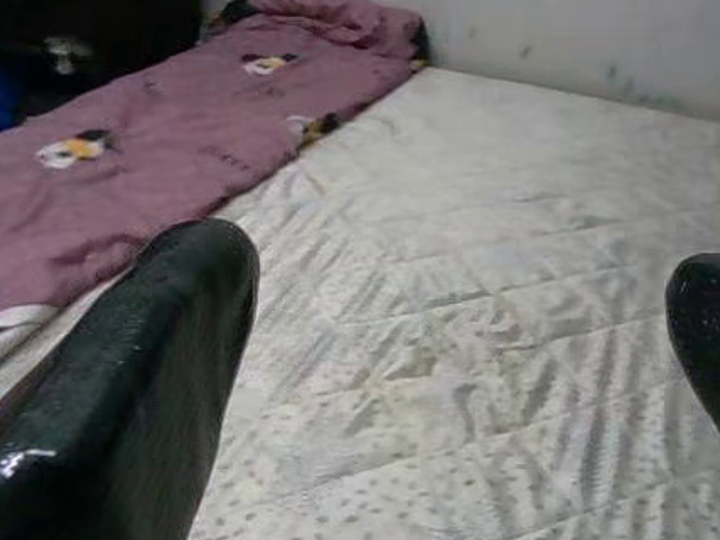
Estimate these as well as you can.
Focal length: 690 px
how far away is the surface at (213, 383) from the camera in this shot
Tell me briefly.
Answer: Seen from the camera, the surface at (213, 383) lies at a depth of 8.9 cm.
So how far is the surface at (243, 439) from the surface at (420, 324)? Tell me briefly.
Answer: The surface at (243, 439) and the surface at (420, 324) sit about 22.7 cm from each other.
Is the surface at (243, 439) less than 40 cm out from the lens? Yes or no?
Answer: no
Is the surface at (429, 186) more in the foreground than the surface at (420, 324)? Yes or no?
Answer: no
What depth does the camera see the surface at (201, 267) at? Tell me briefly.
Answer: The estimated depth of the surface at (201, 267) from the camera is 8.6 cm.
